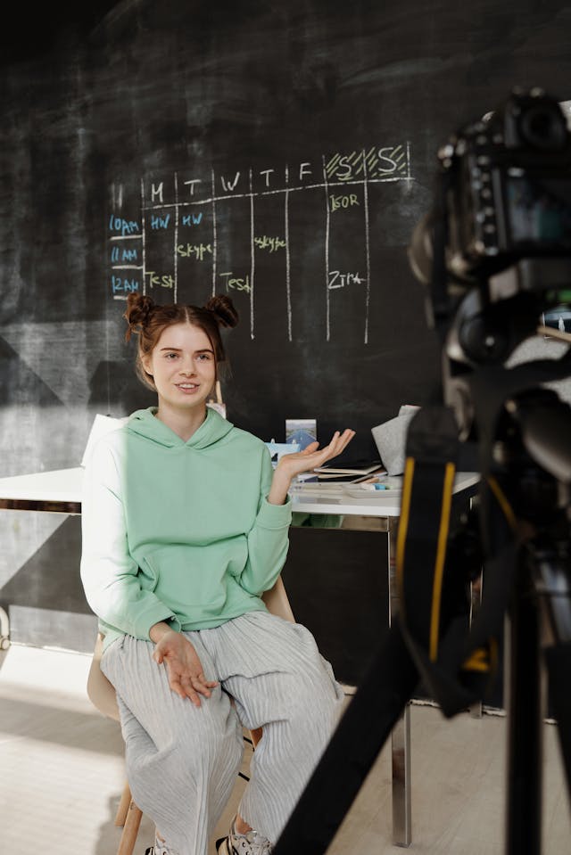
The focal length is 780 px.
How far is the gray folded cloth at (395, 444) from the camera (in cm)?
238.5
